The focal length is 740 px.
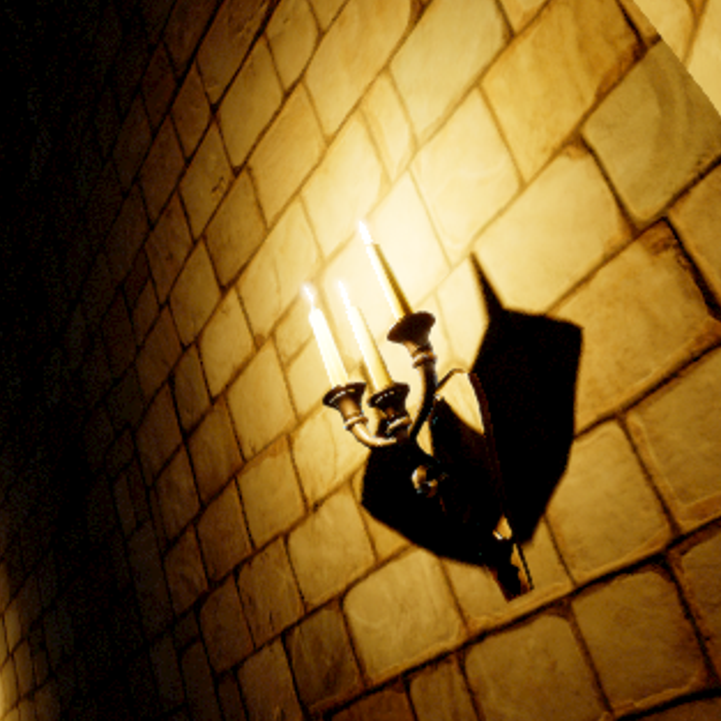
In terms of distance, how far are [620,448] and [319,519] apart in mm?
1267

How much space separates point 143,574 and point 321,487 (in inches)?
65.2

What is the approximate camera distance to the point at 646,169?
164cm

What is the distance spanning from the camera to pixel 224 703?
3118 mm

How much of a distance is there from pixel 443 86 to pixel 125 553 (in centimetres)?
292

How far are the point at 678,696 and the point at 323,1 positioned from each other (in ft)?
7.97

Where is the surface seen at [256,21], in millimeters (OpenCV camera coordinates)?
(-356, -1245, 3056)

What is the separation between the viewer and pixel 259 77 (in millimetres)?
3032

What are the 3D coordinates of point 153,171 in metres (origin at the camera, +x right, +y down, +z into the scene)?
(-0.92, -0.85, 3.79)

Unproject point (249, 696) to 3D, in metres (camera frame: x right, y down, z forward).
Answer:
(-0.44, 1.36, 2.94)

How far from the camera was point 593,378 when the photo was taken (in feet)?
5.61

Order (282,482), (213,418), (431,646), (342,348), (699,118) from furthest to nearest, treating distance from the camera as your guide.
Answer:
(213,418), (282,482), (342,348), (431,646), (699,118)

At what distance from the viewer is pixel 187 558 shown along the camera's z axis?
3.42 m

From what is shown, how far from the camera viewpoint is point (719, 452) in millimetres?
1434

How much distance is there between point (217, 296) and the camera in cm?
325

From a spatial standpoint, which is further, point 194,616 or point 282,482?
point 194,616

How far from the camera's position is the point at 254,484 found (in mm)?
2966

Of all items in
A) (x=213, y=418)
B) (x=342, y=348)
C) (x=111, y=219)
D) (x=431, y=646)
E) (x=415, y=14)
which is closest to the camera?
(x=431, y=646)

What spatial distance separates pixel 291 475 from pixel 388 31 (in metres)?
1.50

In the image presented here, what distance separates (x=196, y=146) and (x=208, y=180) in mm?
195

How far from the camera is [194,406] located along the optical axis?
11.1 feet

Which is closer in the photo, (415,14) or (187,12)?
(415,14)
